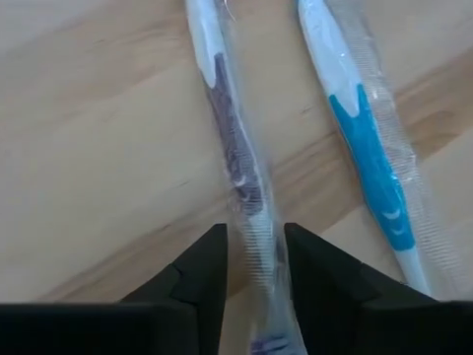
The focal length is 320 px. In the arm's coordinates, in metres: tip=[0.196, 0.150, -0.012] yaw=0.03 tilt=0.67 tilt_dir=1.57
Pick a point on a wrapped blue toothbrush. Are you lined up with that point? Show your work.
Wrapped blue toothbrush: pixel (367, 168)
Going straight down, the gripper lands at: (258, 236)
Gap right in the image ≈ 0.040 m
Gap up in the image ≈ 0.024 m
Image right, in the arm's axes = (cos(yaw), sin(yaw)) = (cos(0.03), sin(0.03)) = (1.000, 0.030)
Image up, in the arm's axes = (-sin(yaw), cos(yaw)) = (-0.030, 1.000)
Move = gap right · image right + gap up · image up = 0.040 · (1.000, 0.030) + 0.024 · (-0.030, 1.000) = (0.039, 0.025) m
Target = tip + move = (0.196, 0.150) + (0.039, 0.025) = (0.235, 0.175) m
Distance to move = √(0.039² + 0.025²) = 0.046 m
Lined up (within 0.02 m)? 0.046 ≥ 0.02, so no
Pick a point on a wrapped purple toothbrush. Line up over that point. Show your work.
Wrapped purple toothbrush: pixel (236, 177)
Going straight down, the gripper lands at: (258, 236)
Gap right in the image ≈ -0.007 m
Gap up in the image ≈ 0.021 m
Image right, in the arm's axes = (cos(yaw), sin(yaw)) = (cos(0.03), sin(0.03)) = (1.000, 0.030)
Image up, in the arm's axes = (-sin(yaw), cos(yaw)) = (-0.030, 1.000)
Move = gap right · image right + gap up · image up = -0.007 · (1.000, 0.030) + 0.021 · (-0.030, 1.000) = (-0.008, 0.021) m
Target = tip + move = (0.196, 0.150) + (-0.008, 0.021) = (0.188, 0.171) m
Distance to move = √((-0.008)² + 0.021²) = 0.022 m
Lined up to begin with (within 0.02 m)? 0.022 ≥ 0.02, so no
